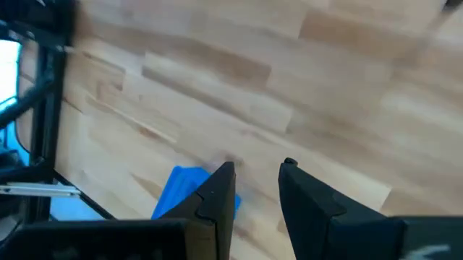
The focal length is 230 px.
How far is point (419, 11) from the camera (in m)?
0.247
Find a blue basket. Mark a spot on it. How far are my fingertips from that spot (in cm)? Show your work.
Where the fingertips would meet: at (258, 170), depth ≈ 10.9 cm
Blue basket: at (187, 178), depth ≈ 33.5 cm
Ahead = object depth - fingertip depth = 33.5 - 10.9 = 22.6 cm
Right of the fingertips ≈ -8.0 cm
Down from the fingertips ≈ 4.9 cm
Total distance = sqrt(ahead^2 + right^2 + down^2) = sqrt(22.6^2 + (-8.0)^2 + 4.9^2) = 24.5 cm
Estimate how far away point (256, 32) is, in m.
0.324
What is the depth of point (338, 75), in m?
0.288
